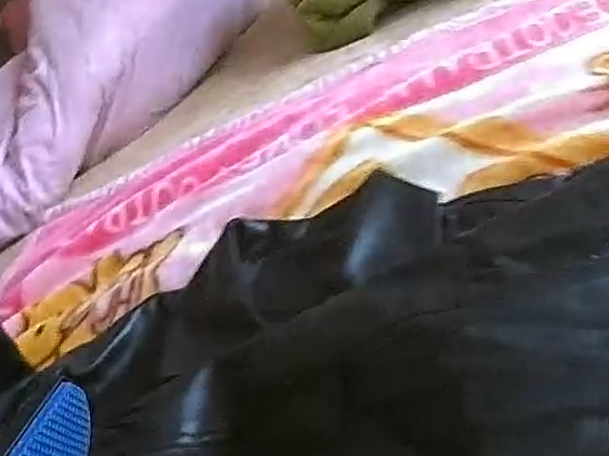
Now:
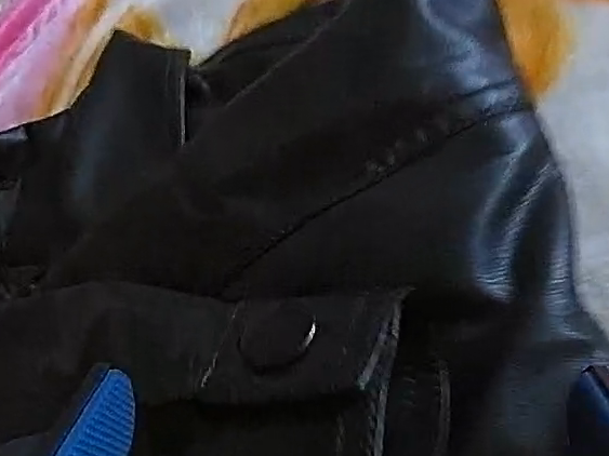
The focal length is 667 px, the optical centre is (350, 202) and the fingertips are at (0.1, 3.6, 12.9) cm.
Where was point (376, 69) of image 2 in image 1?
[600, 208]
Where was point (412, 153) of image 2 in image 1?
out of view
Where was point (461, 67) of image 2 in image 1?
out of view
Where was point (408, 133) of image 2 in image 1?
out of view
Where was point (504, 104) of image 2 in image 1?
out of view
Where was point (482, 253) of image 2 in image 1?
out of view
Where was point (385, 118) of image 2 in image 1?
[604, 234]
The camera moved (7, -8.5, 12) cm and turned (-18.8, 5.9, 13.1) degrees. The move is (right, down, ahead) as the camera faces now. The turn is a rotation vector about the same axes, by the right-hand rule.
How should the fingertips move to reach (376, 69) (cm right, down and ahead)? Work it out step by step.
Same point in image 1: (600, 208)
Lens distortion: too large to triangulate
Estimated depth ≈ 18.5 cm
Right of the camera = (x - centre x) × depth / focal length = (376 - 350) × 18.5 / 667 = 0.7 cm
Down from the camera = (y - centre y) × depth / focal length = (69 - 202) × 18.5 / 667 = -3.7 cm
From the fingertips = (right, down, depth) - fingertips = (0.7, -3.7, 18.5) - (0.1, 3.6, 12.9) = (0.6, -7.3, 5.6) cm
Is that point where the fingertips would close? no
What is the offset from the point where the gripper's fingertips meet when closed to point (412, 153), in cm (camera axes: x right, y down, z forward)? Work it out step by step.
Same point in image 1: out of view, so can't triangulate
Estimated depth ≈ 17.3 cm
Right of the camera = (x - centre x) × depth / focal length = (412 - 350) × 17.3 / 667 = 1.6 cm
Down from the camera = (y - centre y) × depth / focal length = (153 - 202) × 17.3 / 667 = -1.3 cm
From the fingertips = (right, down, depth) - fingertips = (1.6, -1.3, 17.3) - (0.1, 3.6, 12.9) = (1.5, -4.9, 4.4) cm
Is that point where the fingertips would close? no
